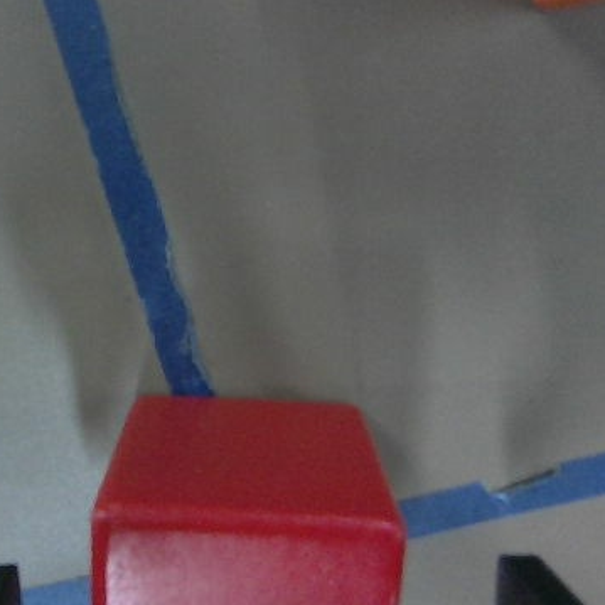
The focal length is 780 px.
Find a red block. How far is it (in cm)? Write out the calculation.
Location: (250, 535)
Opposite edges: (93, 548), (403, 548)
Apparent size = 403 − 93 = 310 px
Physical size ≈ 4.8 cm
Depth = focal length × physical size / apparent size = 780 × 4.8 / 310 = 12.1 cm
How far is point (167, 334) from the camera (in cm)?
16.5
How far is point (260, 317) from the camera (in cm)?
16.3
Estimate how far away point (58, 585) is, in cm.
18.3
